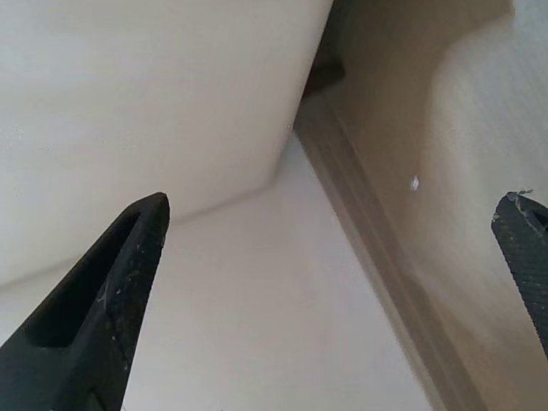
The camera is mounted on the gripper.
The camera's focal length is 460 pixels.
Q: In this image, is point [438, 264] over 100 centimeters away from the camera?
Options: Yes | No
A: No
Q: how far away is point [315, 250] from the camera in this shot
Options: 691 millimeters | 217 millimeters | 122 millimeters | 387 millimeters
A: 691 millimeters
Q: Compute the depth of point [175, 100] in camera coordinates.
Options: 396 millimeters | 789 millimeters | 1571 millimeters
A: 396 millimeters
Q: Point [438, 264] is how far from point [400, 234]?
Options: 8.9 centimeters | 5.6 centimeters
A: 8.9 centimeters
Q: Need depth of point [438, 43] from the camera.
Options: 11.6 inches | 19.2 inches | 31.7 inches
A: 19.2 inches
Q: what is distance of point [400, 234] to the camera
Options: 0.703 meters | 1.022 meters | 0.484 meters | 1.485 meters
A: 0.703 meters
